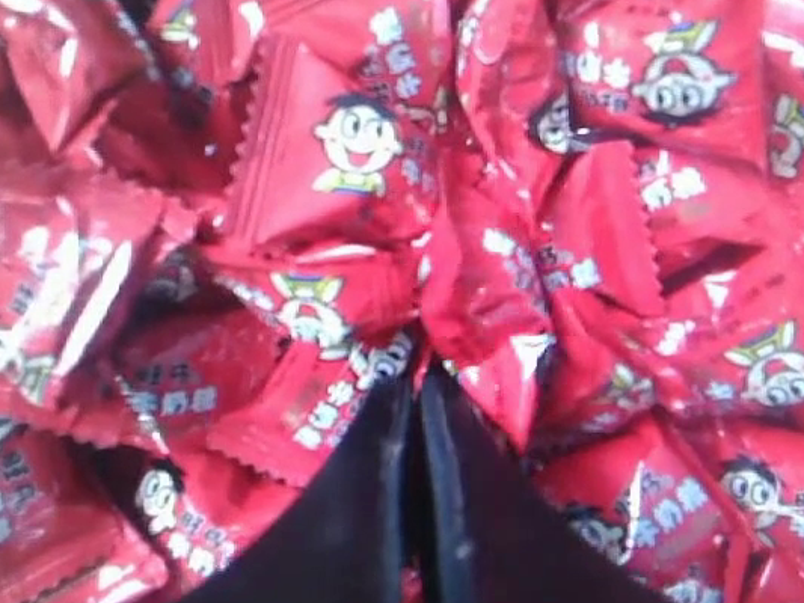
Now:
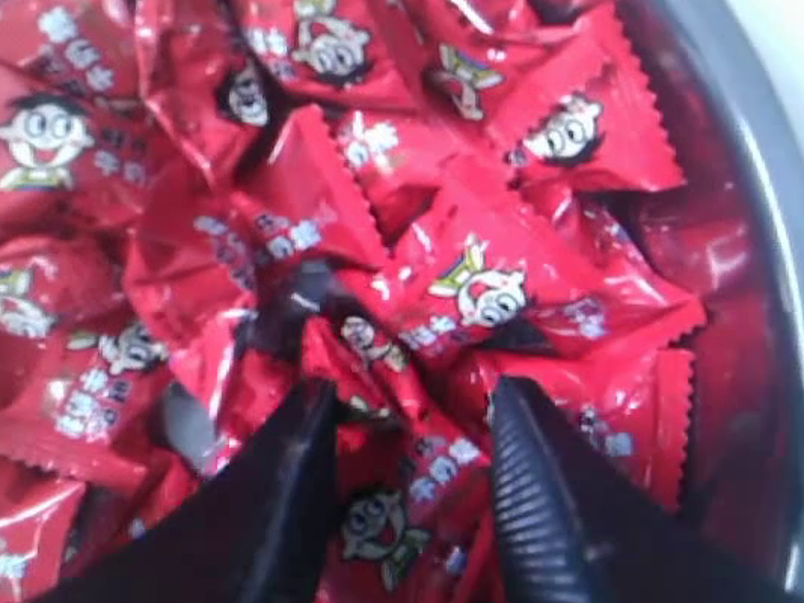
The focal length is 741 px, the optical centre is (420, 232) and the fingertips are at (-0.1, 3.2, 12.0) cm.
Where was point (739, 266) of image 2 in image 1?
out of view
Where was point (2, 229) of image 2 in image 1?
[311, 231]
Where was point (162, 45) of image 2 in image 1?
[500, 63]
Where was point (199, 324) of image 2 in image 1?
[494, 353]
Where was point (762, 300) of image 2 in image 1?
out of view
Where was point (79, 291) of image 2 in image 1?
[381, 304]
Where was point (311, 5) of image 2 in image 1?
[680, 41]
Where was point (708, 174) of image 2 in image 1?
out of view
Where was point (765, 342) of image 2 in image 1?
out of view
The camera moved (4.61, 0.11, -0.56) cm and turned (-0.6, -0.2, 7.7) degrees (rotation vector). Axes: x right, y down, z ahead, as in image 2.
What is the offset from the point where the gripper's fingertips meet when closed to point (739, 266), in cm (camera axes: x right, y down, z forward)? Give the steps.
Match in image 1: out of view, so can't triangulate
Depth ≈ 11.7 cm
Right of the camera = (x − centre x) × depth / focal length = (739 − 420) × 11.7 / 741 = 5.0 cm
Down from the camera = (y − centre y) × depth / focal length = (266 − 232) × 11.7 / 741 = 0.5 cm
From the fingertips = (right, down, depth) − fingertips = (5.0, 0.5, 11.7) − (-0.1, 3.2, 12.0) = (5.1, -2.7, -0.3) cm
Between the fingers? no
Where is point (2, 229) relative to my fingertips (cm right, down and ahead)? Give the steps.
Match in image 1: (311, 231)
Lens distortion: small
With the camera's turn undone = (311, 231) rotated by (0.6, 0.2, -7.7) degrees = (314, 238)
Parallax in x = 314 − 2 = 312 px
Pixels from centre = 314 − 420 = -106 px
Depth = (focal length × move right − pixels from centre × move ahead) / parallax = (741 × 4.61 − (-106) × (-0.56)) / 312 = (3416.01 − 59.36) / 312 = 3356.65 / 312 = 10.8 cm
Right of the camera = (x − centre x) × depth / focal length = (2 − 420) × 10.8 / 741 = -6.1 cm
Down from the camera = (y − centre y) × depth / focal length = (229 − 232) × 10.8 / 741 = 0.0 cm
From the fingertips = (right, down, depth) − fingertips = (-6.1, 0.0, 10.8) − (-0.1, 3.2, 12.0) = (-6.0, -3.2, -1.2) cm
Between the fingers? no
